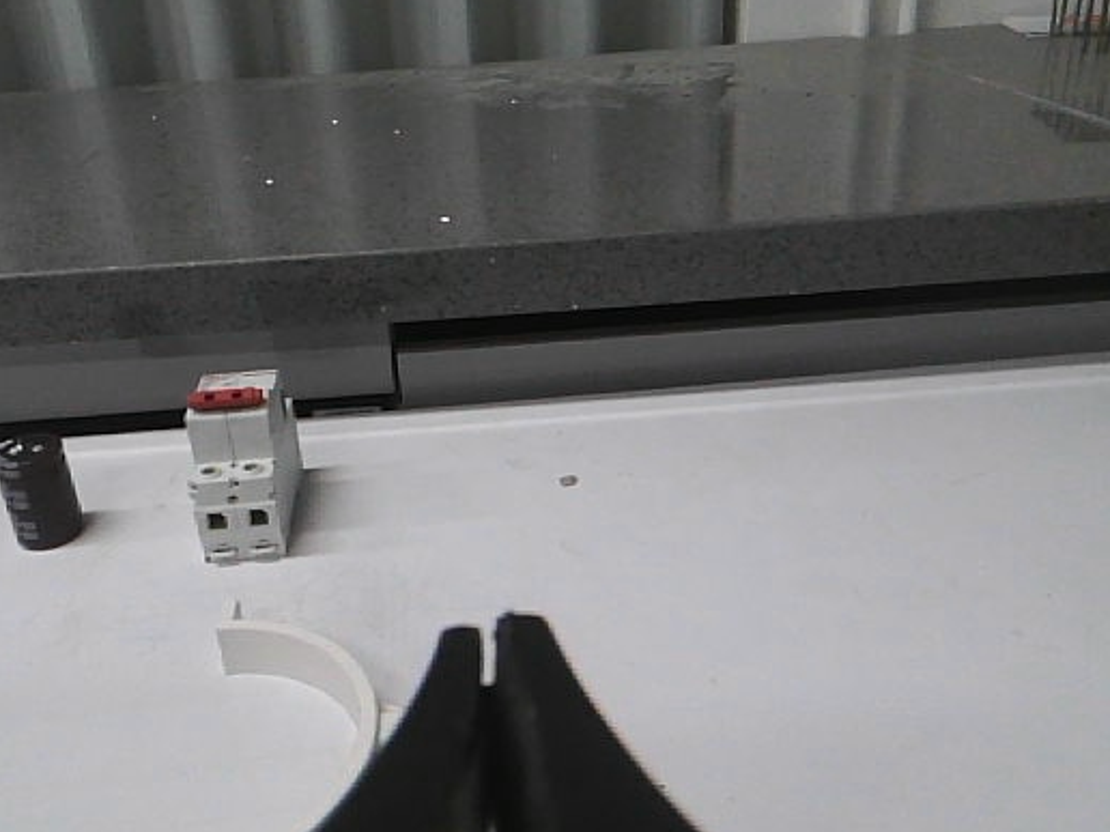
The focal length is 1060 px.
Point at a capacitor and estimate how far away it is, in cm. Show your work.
Pixel: (31, 461)
Opposite edges: (20, 436), (56, 544)
Span in the image = sqrt((56 - 20)**2 + (544 - 436)**2) = 114 px
Physical span ~ 5.2 cm
Depth = focal length * physical span / span in the image = 1060 * 5.2 / 114 = 48.4 cm
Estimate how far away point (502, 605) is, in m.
0.43
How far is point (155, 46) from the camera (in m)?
1.06
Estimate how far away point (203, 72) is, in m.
1.05
